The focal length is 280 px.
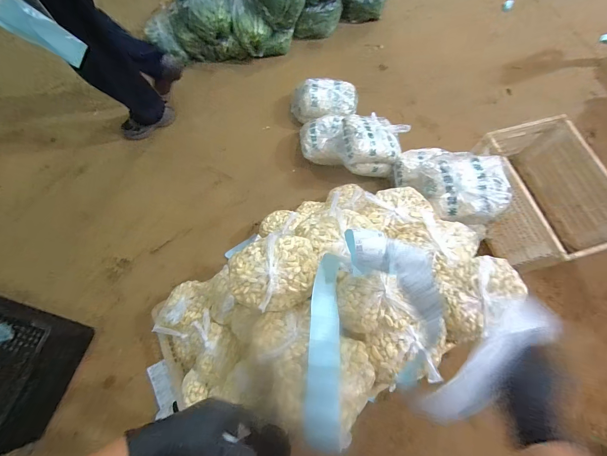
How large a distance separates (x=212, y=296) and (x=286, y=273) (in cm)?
37.8

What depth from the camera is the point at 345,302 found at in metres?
0.69

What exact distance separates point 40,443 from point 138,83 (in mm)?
1415

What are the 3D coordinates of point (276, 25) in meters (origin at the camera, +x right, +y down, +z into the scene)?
(-0.146, -1.074, 1.508)

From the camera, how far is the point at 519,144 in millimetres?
1383

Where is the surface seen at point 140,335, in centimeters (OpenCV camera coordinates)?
(-66.3, 43.9, 116.1)

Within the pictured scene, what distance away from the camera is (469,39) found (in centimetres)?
185.2

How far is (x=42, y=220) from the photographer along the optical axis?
1366mm

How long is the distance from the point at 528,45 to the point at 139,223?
8.244 ft

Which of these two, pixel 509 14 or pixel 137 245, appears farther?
pixel 509 14

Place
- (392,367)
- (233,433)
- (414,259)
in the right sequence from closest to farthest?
(233,433)
(414,259)
(392,367)

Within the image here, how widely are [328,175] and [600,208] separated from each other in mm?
1129

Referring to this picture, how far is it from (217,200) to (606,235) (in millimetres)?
1674

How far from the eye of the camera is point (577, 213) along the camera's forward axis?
1.24m

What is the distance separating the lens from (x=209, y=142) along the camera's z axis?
57.01 inches

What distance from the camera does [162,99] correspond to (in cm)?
139.4

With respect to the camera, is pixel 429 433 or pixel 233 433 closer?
pixel 233 433

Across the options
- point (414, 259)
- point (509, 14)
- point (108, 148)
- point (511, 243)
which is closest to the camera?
point (414, 259)

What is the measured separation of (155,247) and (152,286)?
17.5 centimetres

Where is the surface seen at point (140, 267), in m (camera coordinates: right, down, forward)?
(-0.711, 0.172, 1.244)

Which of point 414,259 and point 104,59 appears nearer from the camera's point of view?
point 414,259

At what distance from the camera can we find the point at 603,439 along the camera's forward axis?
1048 millimetres

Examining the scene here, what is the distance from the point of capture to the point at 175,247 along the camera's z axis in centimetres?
129.7
